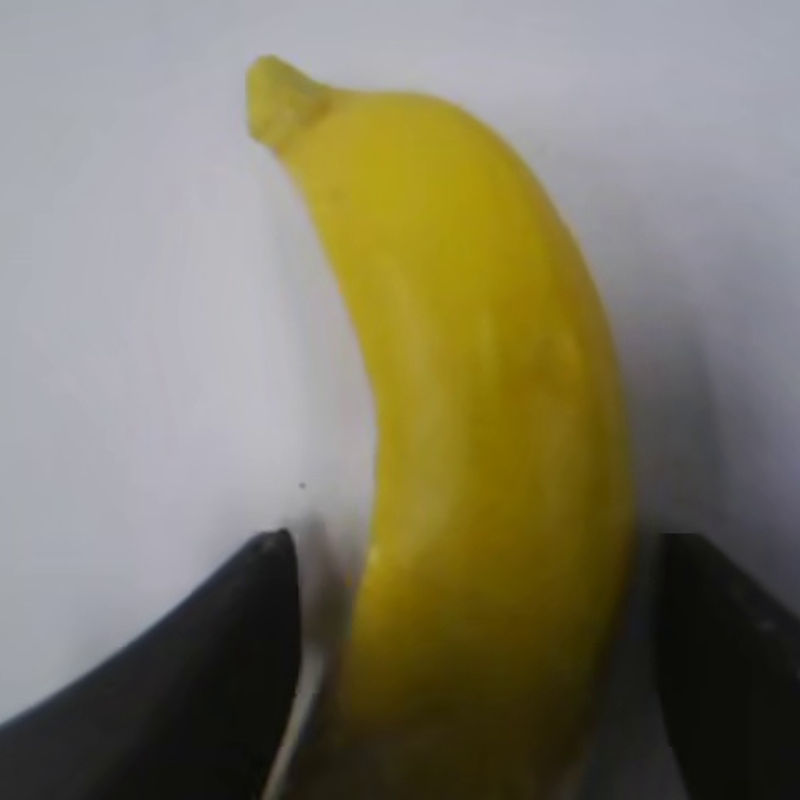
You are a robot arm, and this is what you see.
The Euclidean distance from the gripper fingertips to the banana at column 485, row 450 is 0.039 m.
